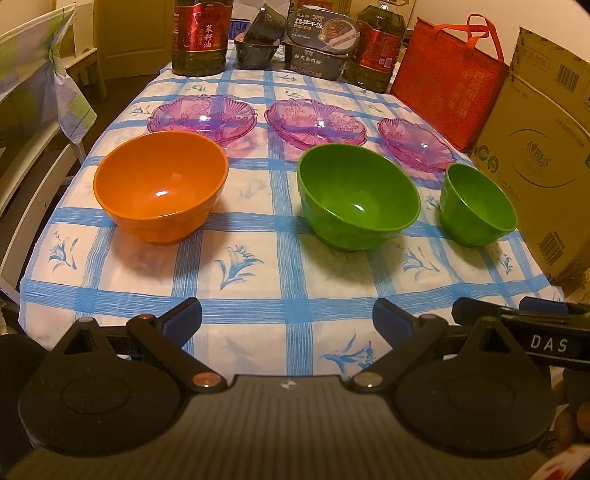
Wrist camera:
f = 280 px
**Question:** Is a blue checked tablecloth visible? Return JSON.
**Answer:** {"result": true}

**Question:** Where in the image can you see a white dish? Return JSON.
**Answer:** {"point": null}

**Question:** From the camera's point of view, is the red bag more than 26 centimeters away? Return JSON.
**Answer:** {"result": true}

